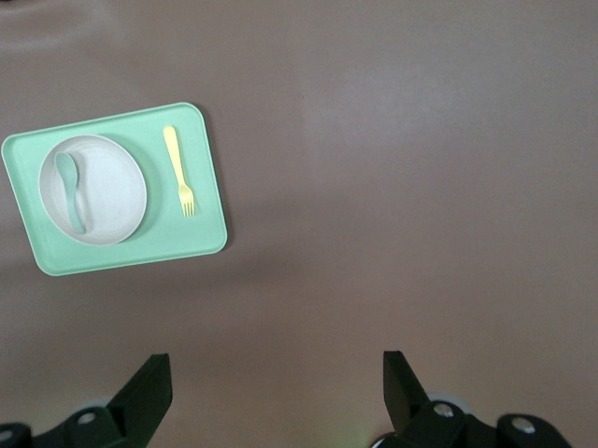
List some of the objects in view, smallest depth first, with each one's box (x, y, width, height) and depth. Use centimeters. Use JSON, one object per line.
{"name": "teal spoon", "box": [54, 152, 31, 82], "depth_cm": 63.0}
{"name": "yellow fork", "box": [164, 125, 30, 92], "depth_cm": 64.1}
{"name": "white plate", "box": [39, 135, 108, 110], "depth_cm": 65.2}
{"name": "mint green tray", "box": [2, 103, 225, 172], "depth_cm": 66.0}

